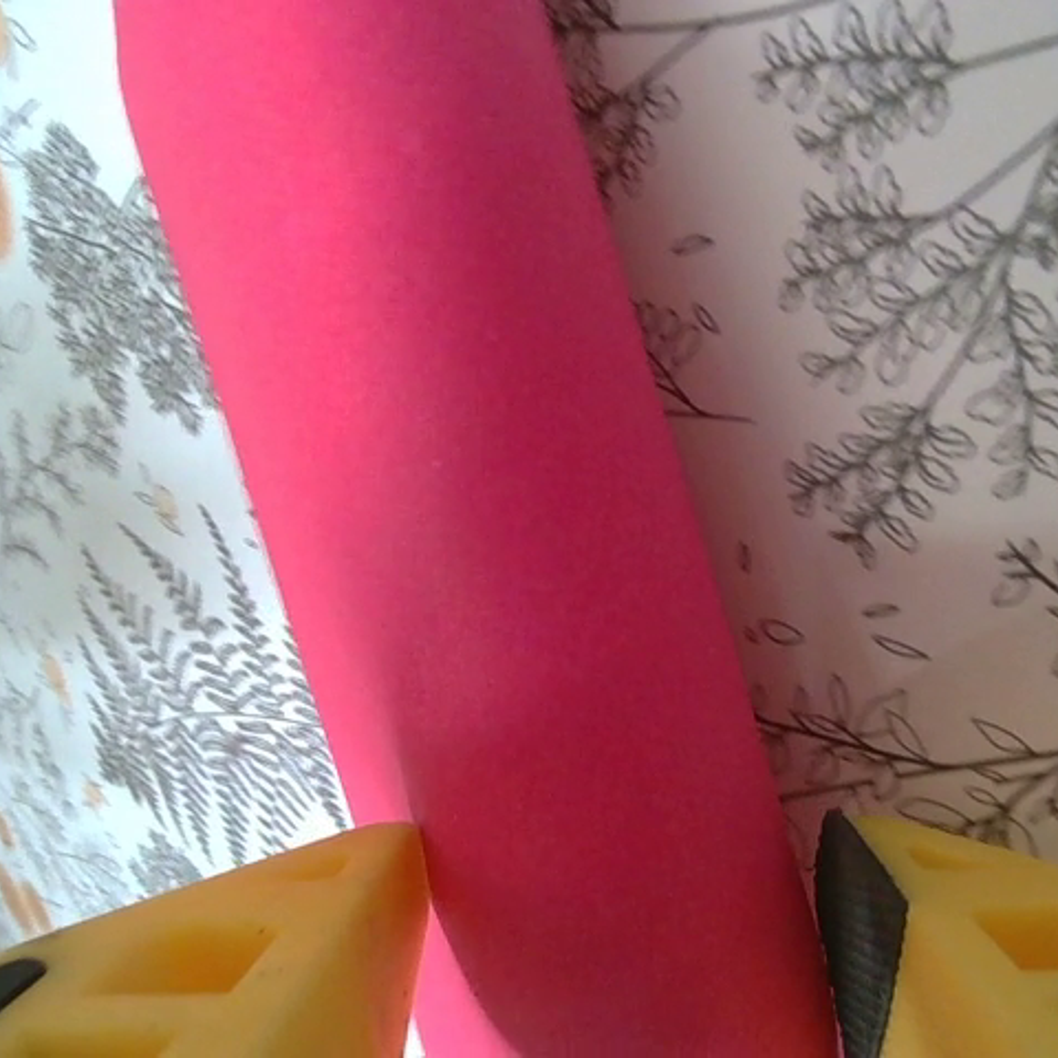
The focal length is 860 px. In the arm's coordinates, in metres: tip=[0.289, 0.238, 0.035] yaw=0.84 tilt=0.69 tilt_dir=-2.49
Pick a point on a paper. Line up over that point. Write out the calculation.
Paper: pixel (481, 552)
Going straight down, the gripper lands at: (627, 856)
Error right in the image ≈ -0.004 m
Error up in the image ≈ 0.038 m
Image right, in the arm's axes = (cos(yaw), sin(yaw)) = (cos(0.84), sin(0.84)) = (0.667, 0.745)
Image up, in the arm's axes = (-sin(yaw), cos(yaw)) = (-0.745, 0.667)
Move = error right · image right + error up · image up = -0.004 · (0.667, 0.745) + 0.038 · (-0.745, 0.667) = (-0.031, 0.022) m
New position = tip + move = (0.289, 0.238) + (-0.031, 0.022) = (0.258, 0.260) m
Distance to move = √((-0.031)² + 0.022²) = 0.038 m
Lined up before moving (within 0.02 m)? 0.038 ≥ 0.02, so no
